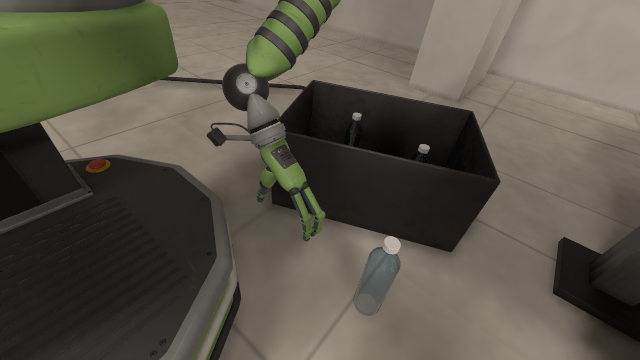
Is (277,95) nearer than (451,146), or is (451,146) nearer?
(451,146)

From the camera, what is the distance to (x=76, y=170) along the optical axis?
0.61m

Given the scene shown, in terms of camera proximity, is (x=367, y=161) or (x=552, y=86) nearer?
(x=367, y=161)

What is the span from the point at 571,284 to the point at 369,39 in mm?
2866

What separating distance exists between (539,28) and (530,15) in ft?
0.40

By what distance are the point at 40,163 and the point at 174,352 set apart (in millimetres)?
415

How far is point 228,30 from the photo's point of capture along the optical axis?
271.9 centimetres

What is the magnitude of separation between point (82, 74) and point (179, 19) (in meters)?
3.33

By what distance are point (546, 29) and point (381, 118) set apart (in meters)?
1.99

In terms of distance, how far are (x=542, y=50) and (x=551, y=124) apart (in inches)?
33.75

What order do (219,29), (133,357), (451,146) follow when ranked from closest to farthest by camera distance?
1. (133,357)
2. (451,146)
3. (219,29)

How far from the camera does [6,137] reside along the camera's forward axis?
43.2cm

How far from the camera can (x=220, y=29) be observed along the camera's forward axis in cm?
272.0

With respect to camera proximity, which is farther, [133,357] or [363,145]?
[363,145]

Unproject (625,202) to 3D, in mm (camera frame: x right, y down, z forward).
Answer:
(1302, 96, 1150)

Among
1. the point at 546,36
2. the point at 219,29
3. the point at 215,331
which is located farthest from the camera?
the point at 219,29

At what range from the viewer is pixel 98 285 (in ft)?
1.39

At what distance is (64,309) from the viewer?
0.39 metres

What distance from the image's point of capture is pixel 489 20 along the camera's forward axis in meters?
1.52

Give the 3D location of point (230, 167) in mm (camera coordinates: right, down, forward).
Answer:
(-359, -50, 1081)

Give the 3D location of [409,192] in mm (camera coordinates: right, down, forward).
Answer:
(252, 35, 759)

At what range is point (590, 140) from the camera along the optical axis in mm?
1575

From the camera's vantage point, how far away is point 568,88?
2.14 metres
